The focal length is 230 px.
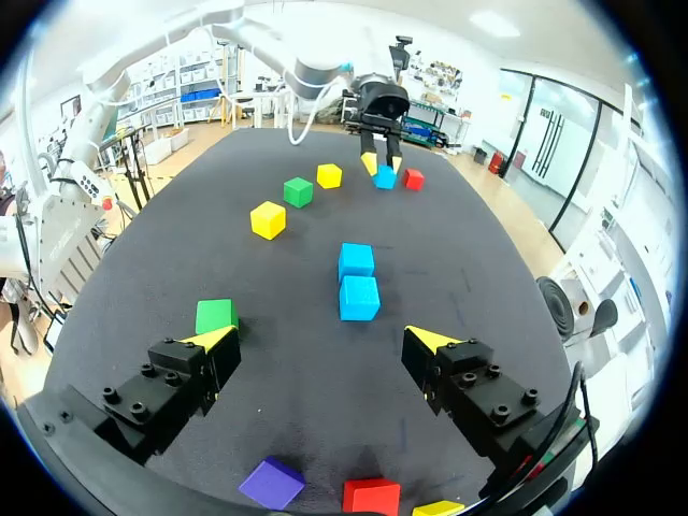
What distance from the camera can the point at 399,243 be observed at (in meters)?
0.29

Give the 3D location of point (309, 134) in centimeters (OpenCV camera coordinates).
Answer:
(-5.4, -32.4, 58.2)

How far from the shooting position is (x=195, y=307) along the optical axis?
18.6 centimetres

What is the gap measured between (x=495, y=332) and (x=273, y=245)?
0.28 metres

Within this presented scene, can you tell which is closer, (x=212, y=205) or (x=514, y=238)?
(x=212, y=205)

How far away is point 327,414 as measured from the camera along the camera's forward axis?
13.8cm

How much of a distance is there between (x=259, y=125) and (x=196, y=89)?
2468 mm

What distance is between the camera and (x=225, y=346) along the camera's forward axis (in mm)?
87

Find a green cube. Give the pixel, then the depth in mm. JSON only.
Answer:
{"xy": [217, 315], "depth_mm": 154}

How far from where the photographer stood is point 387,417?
0.452 ft

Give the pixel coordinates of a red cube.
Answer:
(371, 497)

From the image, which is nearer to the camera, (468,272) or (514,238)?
(468,272)

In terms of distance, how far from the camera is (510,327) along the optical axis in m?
0.20

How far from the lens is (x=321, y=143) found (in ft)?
1.76

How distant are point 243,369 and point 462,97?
5.14 metres

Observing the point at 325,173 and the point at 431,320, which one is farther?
the point at 325,173

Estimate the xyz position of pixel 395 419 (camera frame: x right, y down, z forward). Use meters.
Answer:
(0.052, 0.134, 0.136)

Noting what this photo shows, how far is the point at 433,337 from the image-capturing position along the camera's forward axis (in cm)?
8.7

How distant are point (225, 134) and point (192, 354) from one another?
366.0 centimetres
